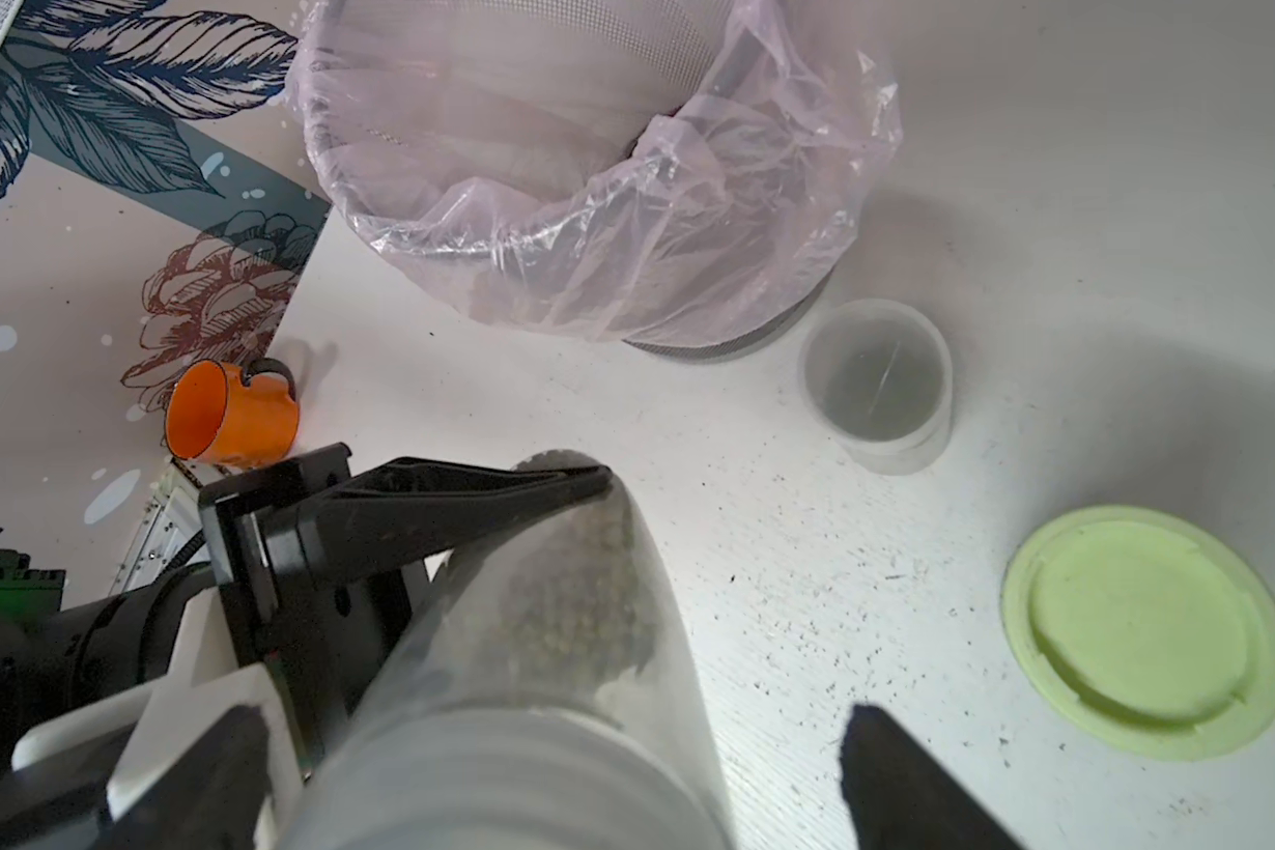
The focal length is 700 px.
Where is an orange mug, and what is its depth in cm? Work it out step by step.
Position in the image: (235, 413)
Endpoints: (167, 413), (299, 413)
Span in pixels = 299 - 167 = 132 px
Physical span ~ 11.7 cm
Depth = focal length * physical span / span in pixels = 700 * 11.7 / 132 = 62.0 cm
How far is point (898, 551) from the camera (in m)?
0.408
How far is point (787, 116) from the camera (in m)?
0.239
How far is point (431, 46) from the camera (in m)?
0.389
